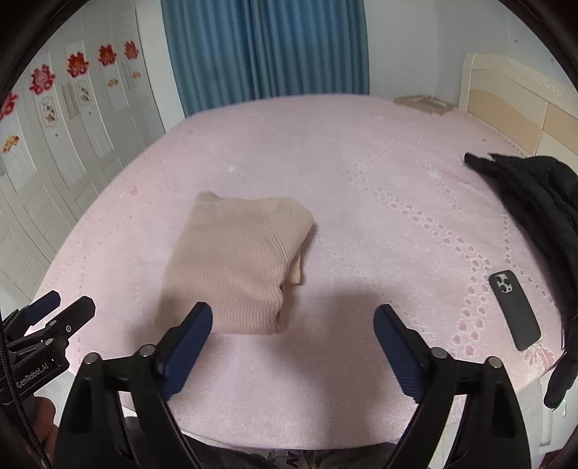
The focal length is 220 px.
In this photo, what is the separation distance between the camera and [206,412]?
18.5 cm

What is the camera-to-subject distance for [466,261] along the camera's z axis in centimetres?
28.4

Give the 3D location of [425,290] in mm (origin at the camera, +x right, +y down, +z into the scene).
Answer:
(185, 62, 265)

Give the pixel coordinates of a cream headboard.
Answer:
(513, 101)

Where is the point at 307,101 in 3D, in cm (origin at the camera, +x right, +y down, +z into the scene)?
(9.1, -85.3, 111.3)

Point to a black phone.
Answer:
(515, 310)

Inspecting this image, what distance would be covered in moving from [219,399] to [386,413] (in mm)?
182

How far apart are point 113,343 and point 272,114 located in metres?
1.07

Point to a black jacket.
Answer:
(535,202)

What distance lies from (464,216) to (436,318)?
0.26 metres

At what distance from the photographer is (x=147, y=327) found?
26.4 centimetres

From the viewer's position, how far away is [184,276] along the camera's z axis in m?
0.27

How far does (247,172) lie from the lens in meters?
0.54

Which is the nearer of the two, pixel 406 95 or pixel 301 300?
pixel 301 300

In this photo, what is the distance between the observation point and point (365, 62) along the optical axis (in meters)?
1.37

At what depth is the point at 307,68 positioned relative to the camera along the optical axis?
4.898 ft

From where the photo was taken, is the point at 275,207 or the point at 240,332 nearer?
the point at 240,332

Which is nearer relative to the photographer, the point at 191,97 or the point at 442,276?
the point at 442,276

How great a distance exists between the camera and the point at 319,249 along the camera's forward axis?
1.096 ft

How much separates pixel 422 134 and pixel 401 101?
0.60m
